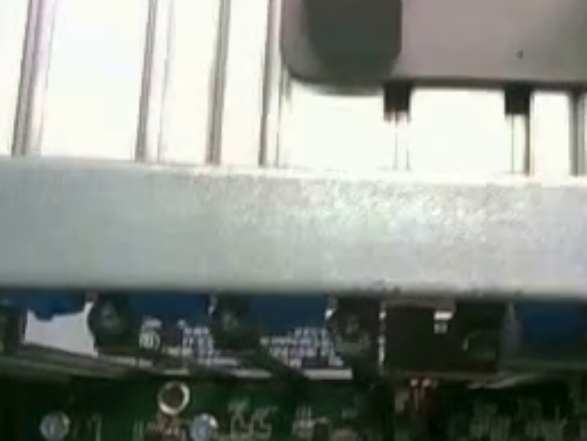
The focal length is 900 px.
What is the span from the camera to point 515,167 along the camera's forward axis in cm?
28.9

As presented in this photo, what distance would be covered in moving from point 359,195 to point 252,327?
48 millimetres

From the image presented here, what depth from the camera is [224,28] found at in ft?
1.013

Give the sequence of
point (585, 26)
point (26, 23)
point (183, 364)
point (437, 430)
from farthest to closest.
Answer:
point (26, 23)
point (585, 26)
point (437, 430)
point (183, 364)

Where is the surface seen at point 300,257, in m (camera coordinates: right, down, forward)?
(0.001, 0.005, 0.114)

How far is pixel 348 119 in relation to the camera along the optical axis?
11.68 inches

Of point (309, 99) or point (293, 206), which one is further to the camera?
point (309, 99)

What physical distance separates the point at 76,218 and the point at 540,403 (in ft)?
0.565

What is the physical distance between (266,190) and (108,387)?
165mm

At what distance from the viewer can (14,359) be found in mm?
186

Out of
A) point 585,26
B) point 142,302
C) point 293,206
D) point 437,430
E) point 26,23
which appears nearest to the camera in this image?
point 293,206

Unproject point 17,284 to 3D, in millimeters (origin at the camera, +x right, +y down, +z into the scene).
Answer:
(-34, 8, 119)

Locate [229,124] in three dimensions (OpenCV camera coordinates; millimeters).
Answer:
(-20, -31, 300)

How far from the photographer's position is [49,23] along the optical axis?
31.6 cm

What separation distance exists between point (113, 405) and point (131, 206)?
15.9 centimetres

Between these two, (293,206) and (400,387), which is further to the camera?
(400,387)

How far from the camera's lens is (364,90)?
0.980 feet

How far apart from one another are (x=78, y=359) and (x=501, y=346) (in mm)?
95

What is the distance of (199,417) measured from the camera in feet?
0.851

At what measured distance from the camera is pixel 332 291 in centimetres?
11.4

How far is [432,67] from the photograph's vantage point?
0.293 metres

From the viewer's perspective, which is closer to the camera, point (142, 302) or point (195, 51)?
point (142, 302)

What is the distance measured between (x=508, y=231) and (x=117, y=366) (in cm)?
13.9
